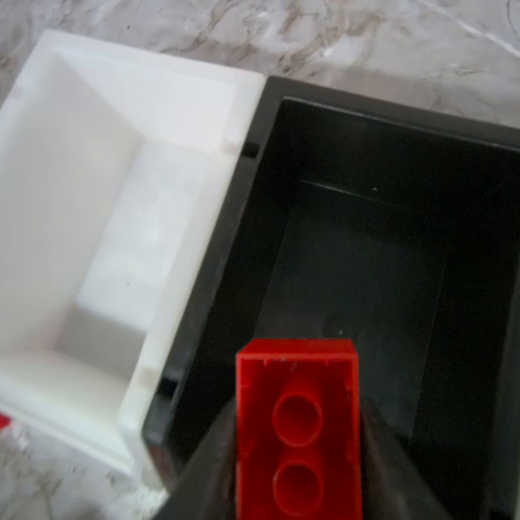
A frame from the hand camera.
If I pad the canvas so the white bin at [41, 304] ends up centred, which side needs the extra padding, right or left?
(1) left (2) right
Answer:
(1)
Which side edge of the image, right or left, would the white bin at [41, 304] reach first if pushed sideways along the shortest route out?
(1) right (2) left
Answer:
(2)
